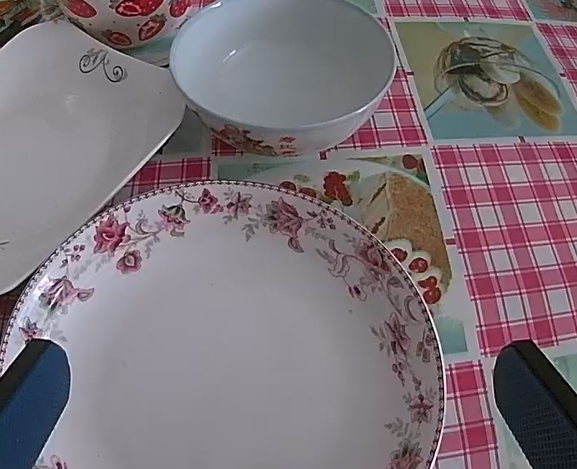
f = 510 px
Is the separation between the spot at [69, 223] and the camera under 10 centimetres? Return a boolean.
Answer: false
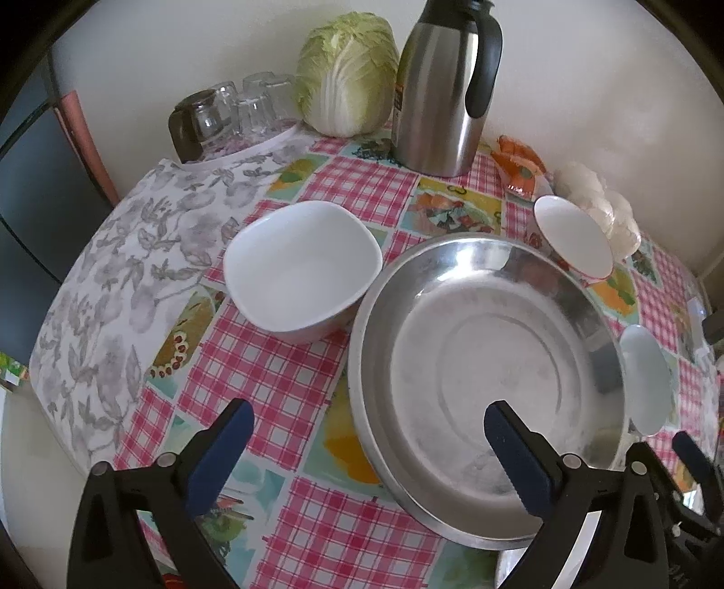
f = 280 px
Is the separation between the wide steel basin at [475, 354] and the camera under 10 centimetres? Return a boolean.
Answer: false
